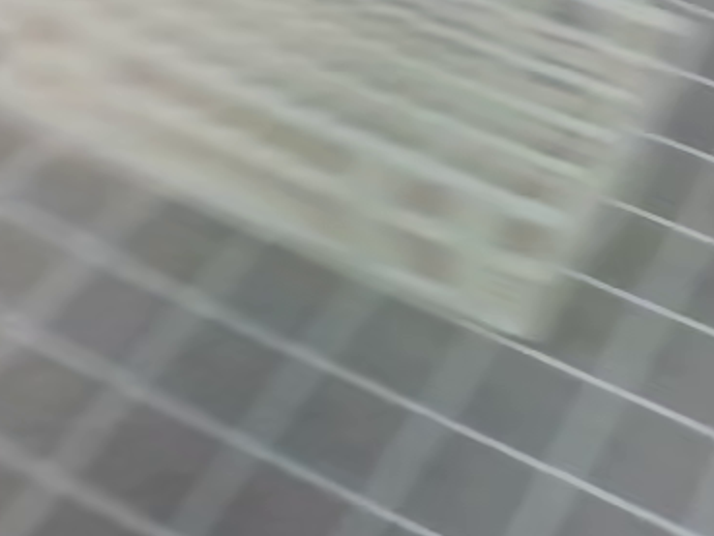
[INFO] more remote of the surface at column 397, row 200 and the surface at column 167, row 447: surface at column 397, row 200
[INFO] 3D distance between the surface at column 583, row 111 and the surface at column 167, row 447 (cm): 21.1
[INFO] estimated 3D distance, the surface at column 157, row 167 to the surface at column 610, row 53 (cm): 19.0
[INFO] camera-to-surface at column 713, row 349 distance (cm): 40.2
